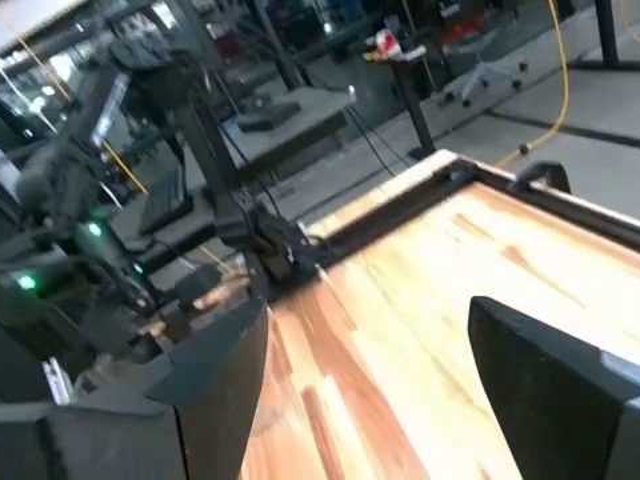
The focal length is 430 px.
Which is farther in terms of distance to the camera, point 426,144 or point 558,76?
point 558,76

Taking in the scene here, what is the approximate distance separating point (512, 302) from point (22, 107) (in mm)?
3887

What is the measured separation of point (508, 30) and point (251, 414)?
170.77 inches

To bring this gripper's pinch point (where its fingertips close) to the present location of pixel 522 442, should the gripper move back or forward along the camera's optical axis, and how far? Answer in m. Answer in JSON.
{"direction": "back", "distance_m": 0.028}

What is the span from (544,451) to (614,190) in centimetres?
223.9

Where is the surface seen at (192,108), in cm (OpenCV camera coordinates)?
(-17.5, -18.1, 59.9)

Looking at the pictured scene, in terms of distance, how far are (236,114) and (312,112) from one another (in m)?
0.284

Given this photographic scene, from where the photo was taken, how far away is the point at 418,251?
0.659 metres

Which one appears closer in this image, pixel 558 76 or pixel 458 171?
pixel 458 171

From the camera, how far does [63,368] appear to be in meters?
0.670

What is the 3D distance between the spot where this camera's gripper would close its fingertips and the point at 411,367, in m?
0.404

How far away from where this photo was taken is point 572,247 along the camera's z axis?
516mm

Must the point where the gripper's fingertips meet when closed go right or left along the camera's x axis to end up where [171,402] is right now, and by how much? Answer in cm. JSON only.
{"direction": "left", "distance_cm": 3.4}

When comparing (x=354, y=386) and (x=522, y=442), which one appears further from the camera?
(x=354, y=386)

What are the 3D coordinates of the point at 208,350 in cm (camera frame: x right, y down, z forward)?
(-1.9, 1.9, 7.6)

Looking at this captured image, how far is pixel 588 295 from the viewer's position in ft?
1.476

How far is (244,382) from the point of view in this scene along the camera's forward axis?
0.087m

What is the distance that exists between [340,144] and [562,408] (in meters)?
3.750

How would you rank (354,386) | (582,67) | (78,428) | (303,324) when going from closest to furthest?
(78,428)
(354,386)
(303,324)
(582,67)

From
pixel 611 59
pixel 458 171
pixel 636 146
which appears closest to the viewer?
pixel 458 171

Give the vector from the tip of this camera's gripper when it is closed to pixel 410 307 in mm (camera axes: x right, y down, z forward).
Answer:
(105, 70, 456)

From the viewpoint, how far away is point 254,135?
46.28 inches

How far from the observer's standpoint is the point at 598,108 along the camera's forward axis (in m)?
2.542

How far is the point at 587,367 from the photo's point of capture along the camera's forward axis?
0.066 m

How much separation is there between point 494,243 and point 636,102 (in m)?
2.539

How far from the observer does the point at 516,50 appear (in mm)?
3767

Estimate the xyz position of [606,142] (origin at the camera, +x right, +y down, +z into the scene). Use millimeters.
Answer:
(1515, -519, 2220)
